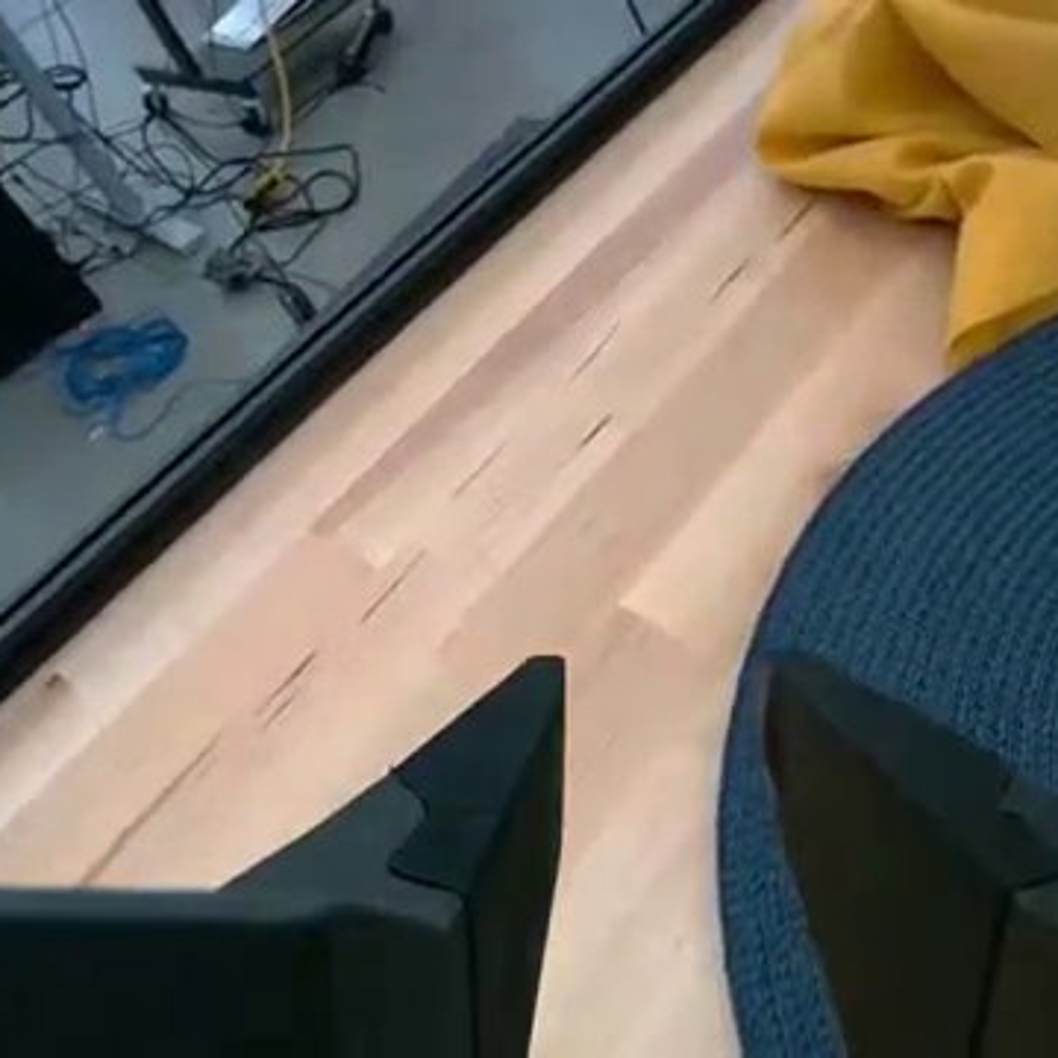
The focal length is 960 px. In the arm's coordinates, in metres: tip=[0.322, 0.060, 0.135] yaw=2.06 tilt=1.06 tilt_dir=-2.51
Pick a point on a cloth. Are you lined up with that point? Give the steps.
Cloth: pixel (994, 113)
Going straight down, the gripper lands at: (790, 1010)
Gap right in the picture ≈ 0.111 m
Gap up in the picture ≈ 0.259 m
Picture right, in the arm's axes = (cos(yaw), sin(yaw)) = (cos(2.06), sin(2.06)) = (-0.470, 0.883)
Picture up, in the arm's axes = (-sin(yaw), cos(yaw)) = (-0.883, -0.470)
Move = gap right × picture right + gap up × picture up = 0.111 × (-0.470, 0.883) + 0.259 × (-0.883, -0.470) = (-0.281, -0.024) m
Target = tip + move = (0.322, 0.060) + (-0.281, -0.024) = (0.041, 0.036) m
Distance to move = √((-0.281)² + (-0.024)²) = 0.282 m
Lined up (within 0.02 m)? 0.282 ≥ 0.02, so no
